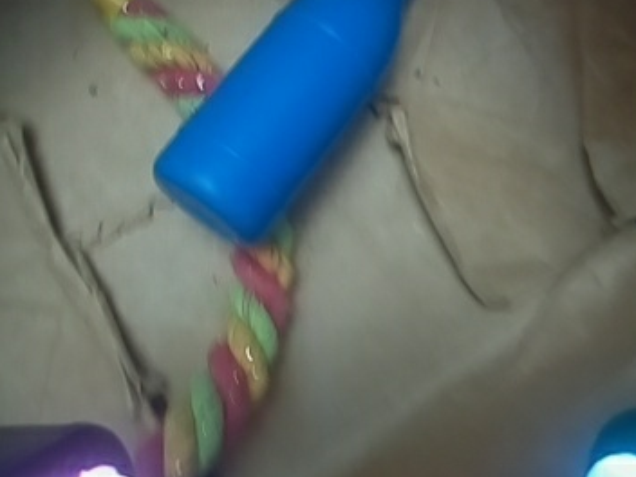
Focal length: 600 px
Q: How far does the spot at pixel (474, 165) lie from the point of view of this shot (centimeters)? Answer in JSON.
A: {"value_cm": 17.8}
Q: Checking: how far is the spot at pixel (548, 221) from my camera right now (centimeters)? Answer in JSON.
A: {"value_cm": 17.8}
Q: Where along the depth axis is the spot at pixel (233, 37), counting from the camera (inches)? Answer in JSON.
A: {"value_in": 6.8}
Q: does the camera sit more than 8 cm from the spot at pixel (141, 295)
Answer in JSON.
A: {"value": true}
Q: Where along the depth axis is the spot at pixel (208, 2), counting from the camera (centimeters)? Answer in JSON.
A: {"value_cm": 17.2}
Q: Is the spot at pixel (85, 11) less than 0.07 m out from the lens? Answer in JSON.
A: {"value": false}
